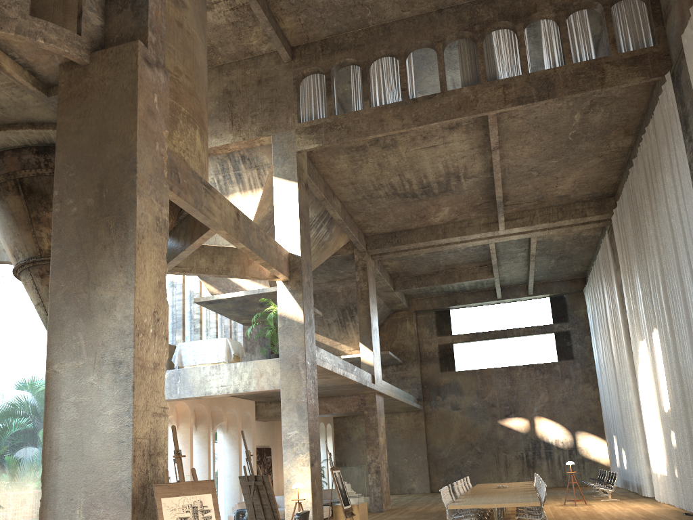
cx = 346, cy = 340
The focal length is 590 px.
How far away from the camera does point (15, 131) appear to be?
8164mm

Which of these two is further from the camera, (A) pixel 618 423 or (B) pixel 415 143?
(A) pixel 618 423

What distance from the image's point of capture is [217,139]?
1455 centimetres

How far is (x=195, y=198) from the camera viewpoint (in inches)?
374

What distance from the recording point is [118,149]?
6.57 metres

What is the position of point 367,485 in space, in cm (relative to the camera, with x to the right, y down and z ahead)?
(99, 697, 2852)

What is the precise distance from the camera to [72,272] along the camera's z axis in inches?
254

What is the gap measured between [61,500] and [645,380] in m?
15.2

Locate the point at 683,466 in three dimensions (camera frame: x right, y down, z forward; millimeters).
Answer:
(7681, 2861, 13541)

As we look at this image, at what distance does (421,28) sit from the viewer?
13530 millimetres

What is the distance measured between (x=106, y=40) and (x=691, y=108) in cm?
1007

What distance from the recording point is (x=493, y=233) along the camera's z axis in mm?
19811

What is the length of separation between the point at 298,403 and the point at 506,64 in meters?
8.75

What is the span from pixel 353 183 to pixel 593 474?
17.5 metres

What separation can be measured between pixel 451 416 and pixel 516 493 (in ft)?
50.5

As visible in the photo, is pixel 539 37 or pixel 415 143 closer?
pixel 415 143

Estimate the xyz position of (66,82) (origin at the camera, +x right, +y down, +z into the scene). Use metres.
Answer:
(-3.28, -3.02, 6.97)

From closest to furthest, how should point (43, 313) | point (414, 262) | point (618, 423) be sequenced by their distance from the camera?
point (43, 313) → point (618, 423) → point (414, 262)

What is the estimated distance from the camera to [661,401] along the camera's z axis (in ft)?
49.0

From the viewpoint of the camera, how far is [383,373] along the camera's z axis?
2929 cm

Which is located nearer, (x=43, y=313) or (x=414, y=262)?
(x=43, y=313)

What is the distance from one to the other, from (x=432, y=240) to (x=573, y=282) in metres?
10.6

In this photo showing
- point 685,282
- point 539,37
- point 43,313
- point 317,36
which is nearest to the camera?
point 43,313
